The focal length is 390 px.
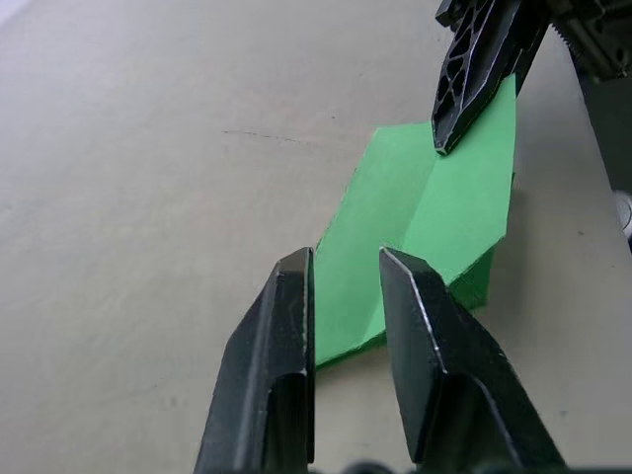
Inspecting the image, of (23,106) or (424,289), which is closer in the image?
(424,289)

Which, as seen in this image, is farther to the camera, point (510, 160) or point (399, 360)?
point (510, 160)

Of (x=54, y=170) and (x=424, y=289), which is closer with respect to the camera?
(x=424, y=289)

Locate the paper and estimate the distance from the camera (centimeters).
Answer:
(426, 217), 16.9 centimeters

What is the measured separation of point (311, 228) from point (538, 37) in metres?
0.127

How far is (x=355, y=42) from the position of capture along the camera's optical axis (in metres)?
0.251

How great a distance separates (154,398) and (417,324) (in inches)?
3.77

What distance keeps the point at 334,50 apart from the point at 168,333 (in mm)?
196

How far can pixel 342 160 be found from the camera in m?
0.193

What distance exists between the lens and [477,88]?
6.40 inches

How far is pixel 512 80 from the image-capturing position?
0.160 meters

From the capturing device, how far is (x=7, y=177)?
0.162 m

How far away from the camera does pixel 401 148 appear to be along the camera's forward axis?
0.652 feet

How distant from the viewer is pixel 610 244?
0.610 feet

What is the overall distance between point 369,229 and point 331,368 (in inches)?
2.48

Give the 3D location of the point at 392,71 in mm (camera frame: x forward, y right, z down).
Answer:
(239, 47, -101)

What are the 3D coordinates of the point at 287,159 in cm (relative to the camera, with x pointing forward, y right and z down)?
(18.9, -1.4, -3.7)

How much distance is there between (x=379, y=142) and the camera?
0.663 ft
